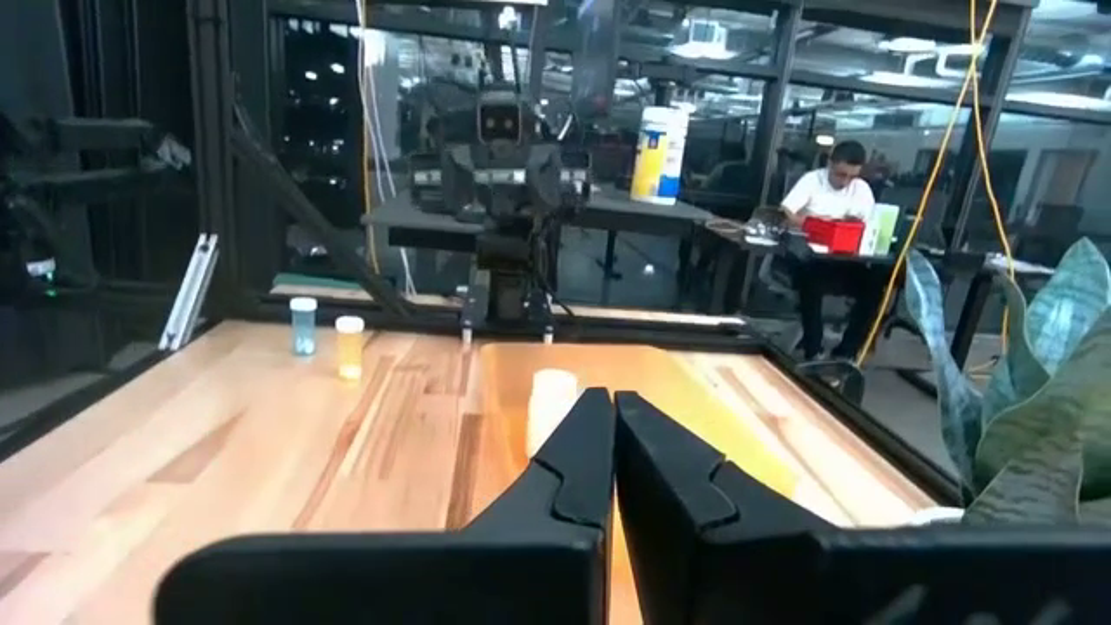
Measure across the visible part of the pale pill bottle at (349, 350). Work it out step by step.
Physical size ≈ 6.7 cm
Edge pixels: (349, 316), (349, 379)
Size in pixels = 379 − 316 = 63 px
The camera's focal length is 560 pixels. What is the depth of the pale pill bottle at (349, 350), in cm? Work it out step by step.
Distance from the camera = focal length × physical size ÷ size in pixels = 560 × 6.7 ÷ 63 = 59.6 cm
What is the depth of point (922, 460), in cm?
51.3
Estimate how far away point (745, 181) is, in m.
3.469
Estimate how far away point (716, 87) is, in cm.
336.5
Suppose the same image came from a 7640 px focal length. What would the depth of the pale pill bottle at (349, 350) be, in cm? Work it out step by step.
Distance from the camera = focal length × physical size ÷ size in pixels = 7640 × 6.7 ÷ 63 = 812.5 cm
